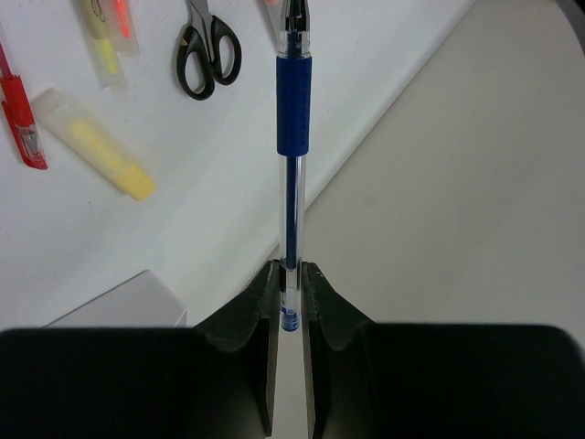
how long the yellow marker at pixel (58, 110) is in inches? Somewhere around 4.5 inches.
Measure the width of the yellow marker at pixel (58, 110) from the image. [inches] My estimate is 1.0 inches.
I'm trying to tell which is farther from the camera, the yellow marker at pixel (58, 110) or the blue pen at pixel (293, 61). the yellow marker
